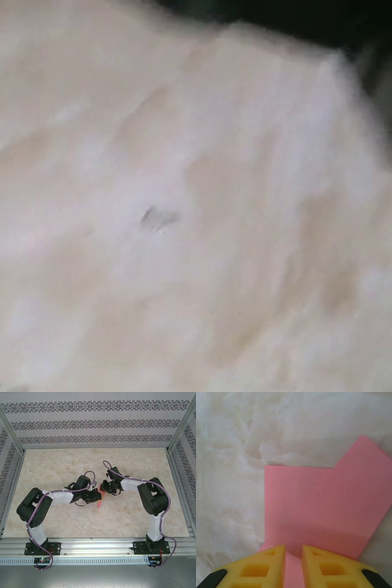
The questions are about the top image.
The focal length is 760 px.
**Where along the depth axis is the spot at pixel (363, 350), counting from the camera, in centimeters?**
The camera is 30.8cm from the spot at pixel (363, 350).

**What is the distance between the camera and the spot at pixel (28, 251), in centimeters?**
Roughly 14.5cm from the viewpoint.

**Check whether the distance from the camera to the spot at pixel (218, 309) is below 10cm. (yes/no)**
No

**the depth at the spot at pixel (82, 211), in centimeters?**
The camera is 15.5cm from the spot at pixel (82, 211).

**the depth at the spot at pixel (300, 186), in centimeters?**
Approximately 23.3cm.

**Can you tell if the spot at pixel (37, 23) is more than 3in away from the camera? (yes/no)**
Yes

